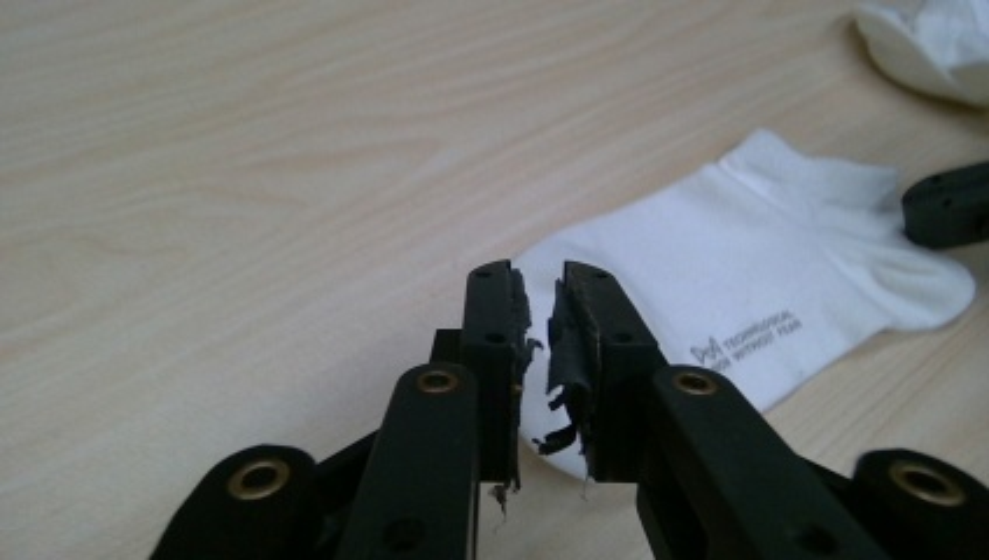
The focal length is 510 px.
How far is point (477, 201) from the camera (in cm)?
18.2
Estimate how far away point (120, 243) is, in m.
0.157
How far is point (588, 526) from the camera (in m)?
0.132
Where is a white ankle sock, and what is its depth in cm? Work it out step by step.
Pixel: (747, 269)
Edges: (667, 187), (771, 404)
Size in pixels = √((771 - 667)² + (404 - 187)²) = 241 px
True size ≈ 8.6 cm
Depth = focal length · true size / size in pixels = 510 · 8.6 / 241 = 18.2 cm
